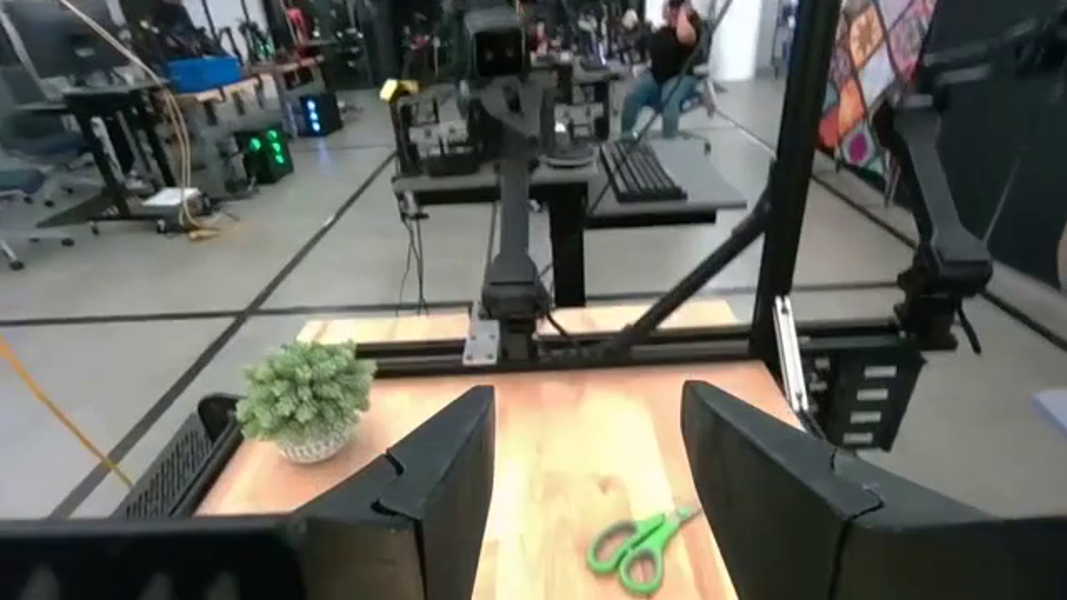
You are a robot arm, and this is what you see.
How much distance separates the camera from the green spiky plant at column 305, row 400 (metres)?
approximately 0.602 metres
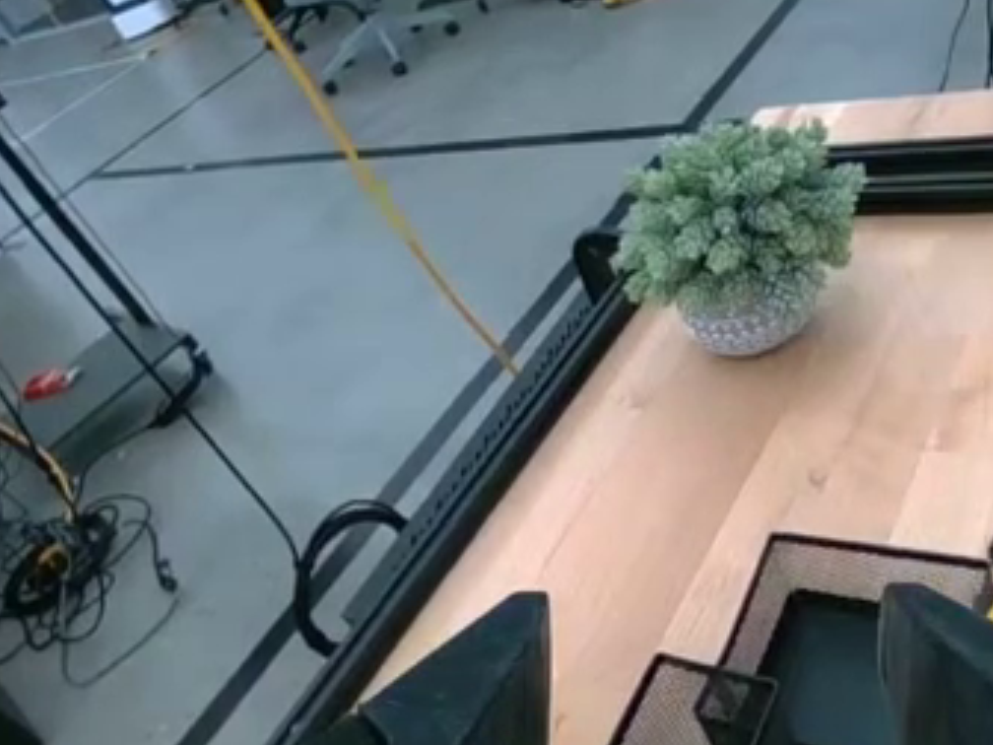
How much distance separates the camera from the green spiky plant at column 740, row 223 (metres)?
approximately 0.569 metres
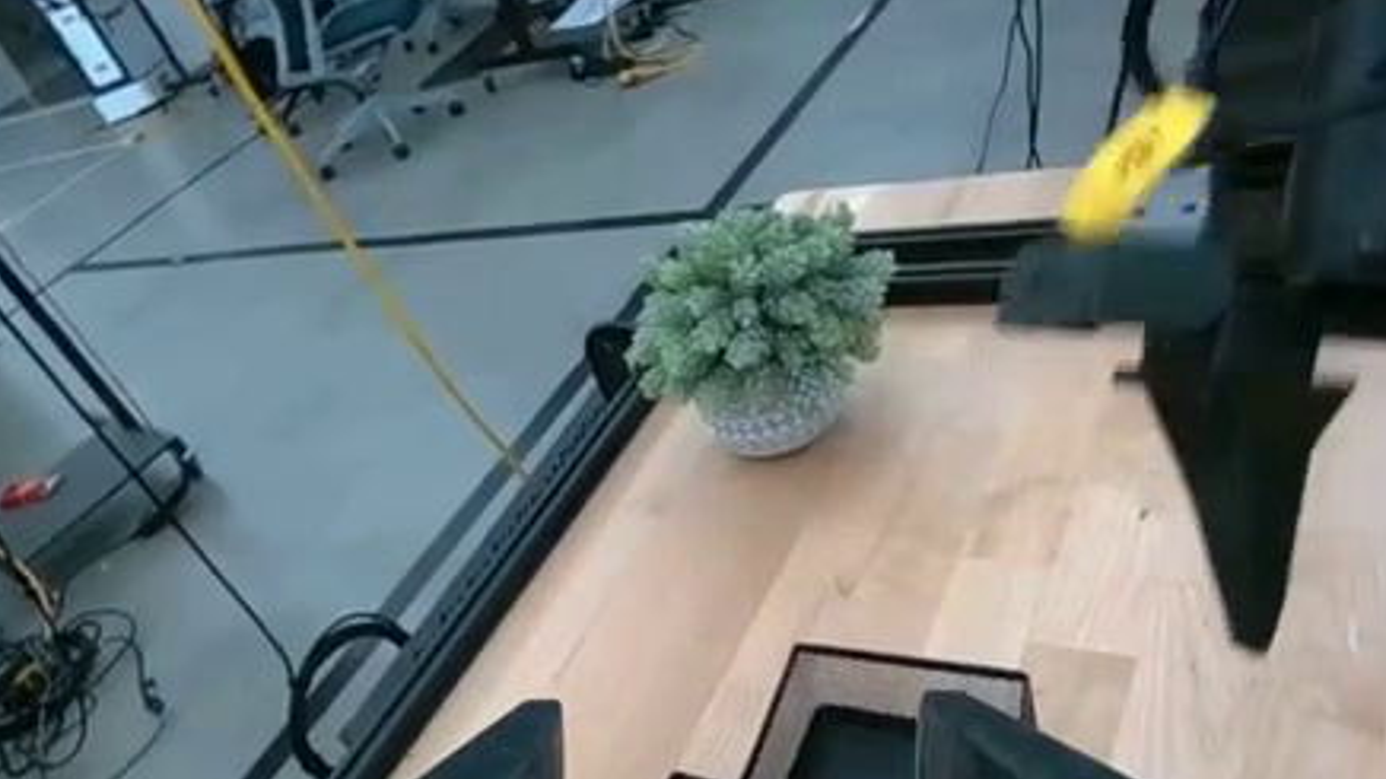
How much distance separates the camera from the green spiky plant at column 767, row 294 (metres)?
approximately 0.573 metres
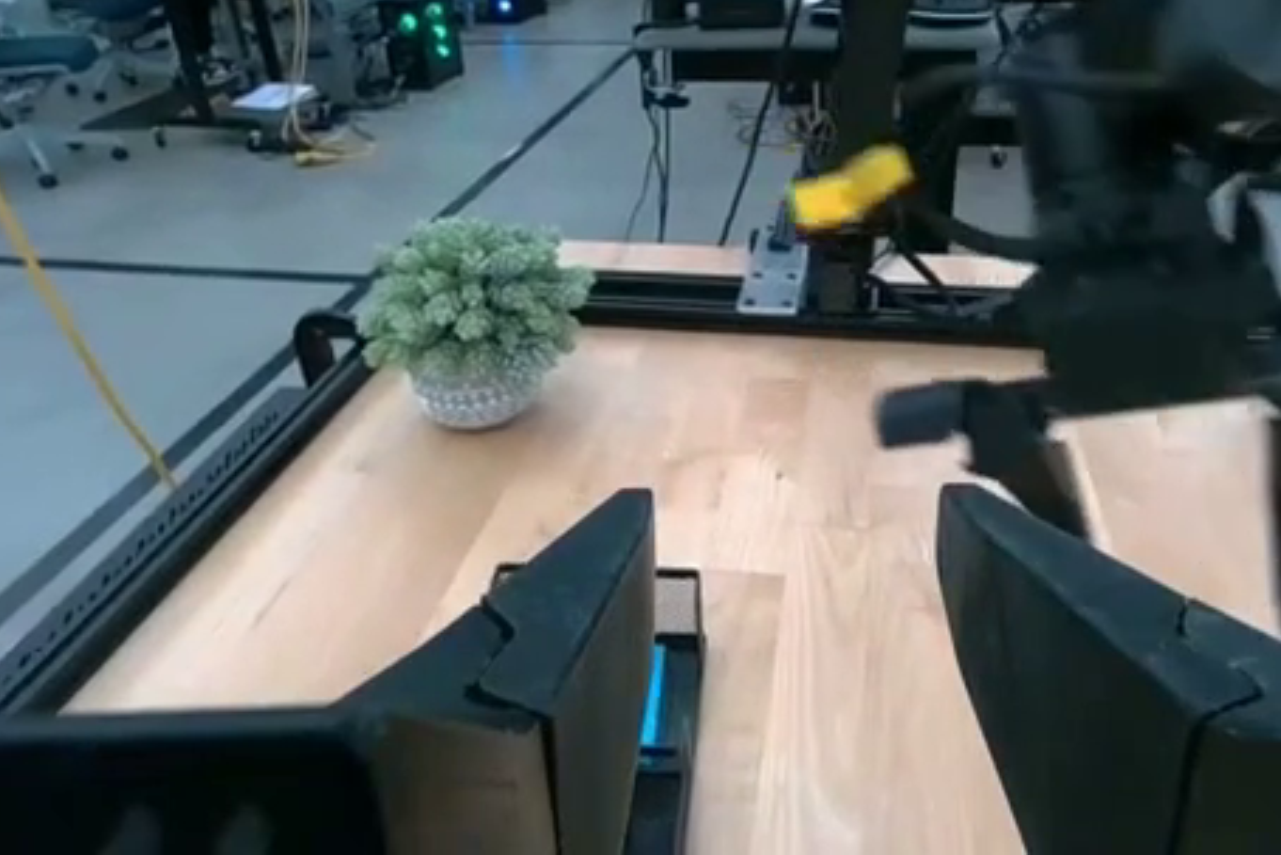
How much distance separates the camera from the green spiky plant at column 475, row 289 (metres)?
approximately 0.599 metres
